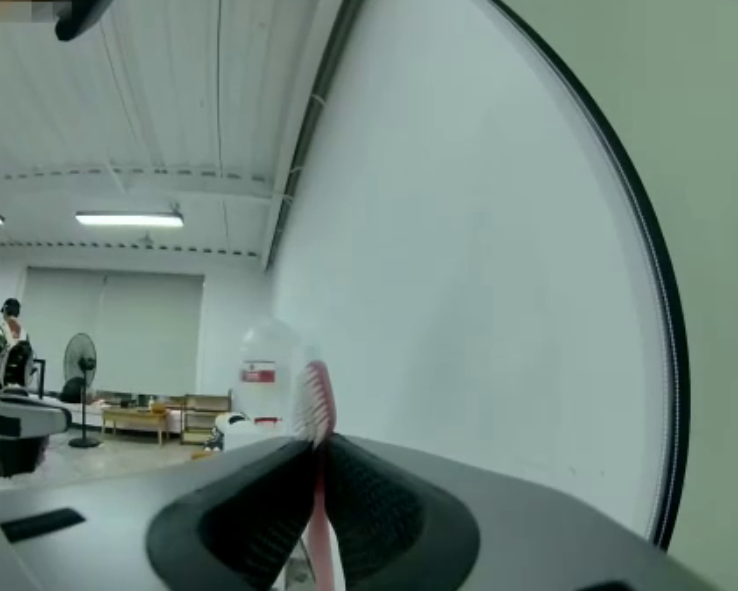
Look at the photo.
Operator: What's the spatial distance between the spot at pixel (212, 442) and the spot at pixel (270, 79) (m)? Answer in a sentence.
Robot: The straight-line distance between the spot at pixel (212, 442) and the spot at pixel (270, 79) is 2.97 metres.
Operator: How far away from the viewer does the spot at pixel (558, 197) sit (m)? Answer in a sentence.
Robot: The spot at pixel (558, 197) has a depth from the camera of 0.28 metres.
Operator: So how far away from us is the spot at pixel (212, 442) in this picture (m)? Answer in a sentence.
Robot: The estimated depth of the spot at pixel (212, 442) from the camera is 1.98 metres.
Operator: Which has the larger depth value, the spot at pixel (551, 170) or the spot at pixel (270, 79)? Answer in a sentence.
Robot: As for the spot at pixel (551, 170) and the spot at pixel (270, 79), the farther away is the spot at pixel (270, 79).
